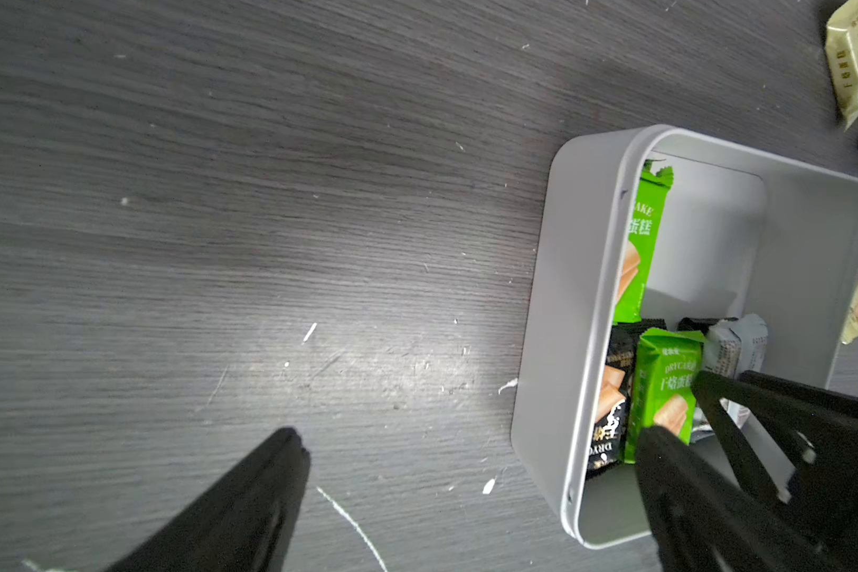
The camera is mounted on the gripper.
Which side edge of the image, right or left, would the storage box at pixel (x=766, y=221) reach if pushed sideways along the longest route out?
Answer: left
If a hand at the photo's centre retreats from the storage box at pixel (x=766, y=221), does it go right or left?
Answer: left
